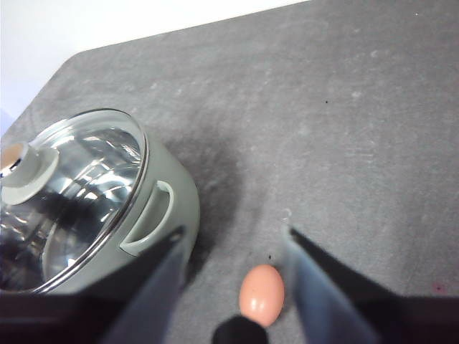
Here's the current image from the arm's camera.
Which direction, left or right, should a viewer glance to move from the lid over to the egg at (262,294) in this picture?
Right
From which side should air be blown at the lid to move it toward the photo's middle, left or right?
Left
